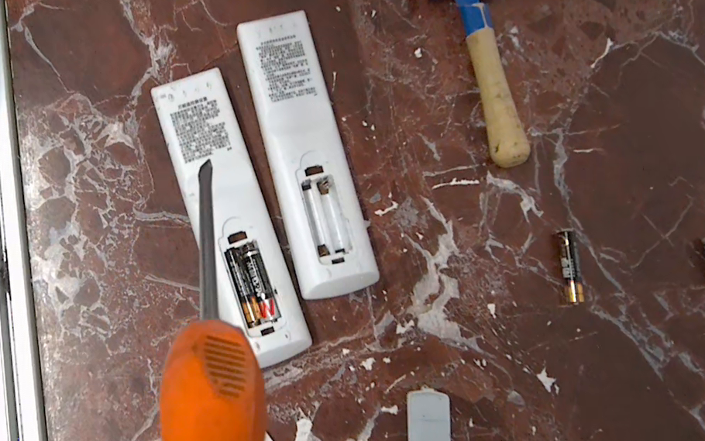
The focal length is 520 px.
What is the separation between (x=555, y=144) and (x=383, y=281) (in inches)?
6.03

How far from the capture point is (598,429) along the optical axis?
376 millimetres

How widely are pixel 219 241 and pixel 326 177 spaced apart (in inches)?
3.16

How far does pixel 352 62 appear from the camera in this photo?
0.39 metres

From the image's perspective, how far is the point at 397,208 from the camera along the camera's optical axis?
14.63 inches

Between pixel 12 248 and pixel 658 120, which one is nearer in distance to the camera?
pixel 12 248

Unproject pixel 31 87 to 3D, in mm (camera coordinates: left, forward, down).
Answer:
(222, 321, -87)

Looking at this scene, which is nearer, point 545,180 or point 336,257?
point 336,257

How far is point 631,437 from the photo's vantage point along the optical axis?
1.246 feet

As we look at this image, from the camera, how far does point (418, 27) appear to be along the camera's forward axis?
15.87 inches

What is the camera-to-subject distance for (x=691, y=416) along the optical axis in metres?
0.39

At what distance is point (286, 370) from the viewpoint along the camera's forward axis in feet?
1.09

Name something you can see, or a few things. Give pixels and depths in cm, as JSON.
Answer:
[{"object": "loose battery", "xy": [571, 266], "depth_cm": 38.4}, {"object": "empty remote", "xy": [301, 138], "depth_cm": 34.3}, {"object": "screwdriver", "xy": [211, 403], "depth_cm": 9.5}, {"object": "loaded remote", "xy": [197, 120], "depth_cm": 32.9}]

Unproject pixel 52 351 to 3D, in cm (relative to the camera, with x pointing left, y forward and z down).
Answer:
(18.6, 29.5, 7.8)

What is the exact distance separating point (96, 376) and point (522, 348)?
0.884ft

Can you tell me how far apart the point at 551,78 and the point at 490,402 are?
21.6cm

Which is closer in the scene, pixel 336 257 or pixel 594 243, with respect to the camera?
pixel 336 257

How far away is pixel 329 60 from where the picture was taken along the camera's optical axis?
1.250 ft
